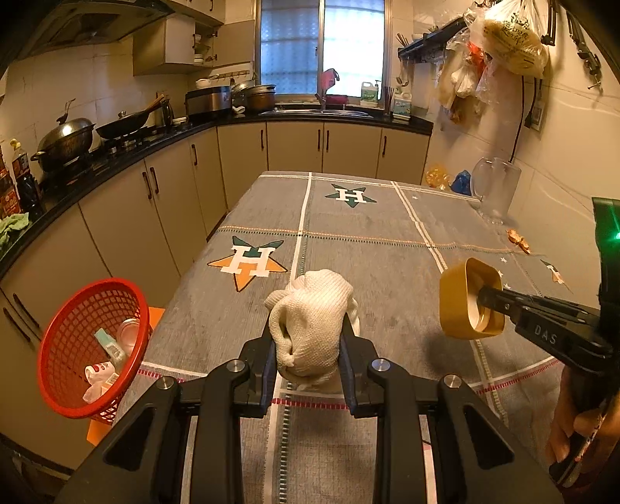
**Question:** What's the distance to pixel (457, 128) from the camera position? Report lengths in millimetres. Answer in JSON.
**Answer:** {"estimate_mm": 921}

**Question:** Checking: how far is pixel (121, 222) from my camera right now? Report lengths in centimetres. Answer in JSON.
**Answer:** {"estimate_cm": 70.4}

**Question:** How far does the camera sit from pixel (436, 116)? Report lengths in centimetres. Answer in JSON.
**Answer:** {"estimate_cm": 114.1}

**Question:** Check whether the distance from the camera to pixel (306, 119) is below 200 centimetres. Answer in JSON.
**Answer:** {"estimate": true}

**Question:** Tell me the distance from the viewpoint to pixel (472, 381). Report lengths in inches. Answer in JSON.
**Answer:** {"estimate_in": 6.8}

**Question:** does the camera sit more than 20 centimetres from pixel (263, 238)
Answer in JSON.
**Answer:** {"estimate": true}

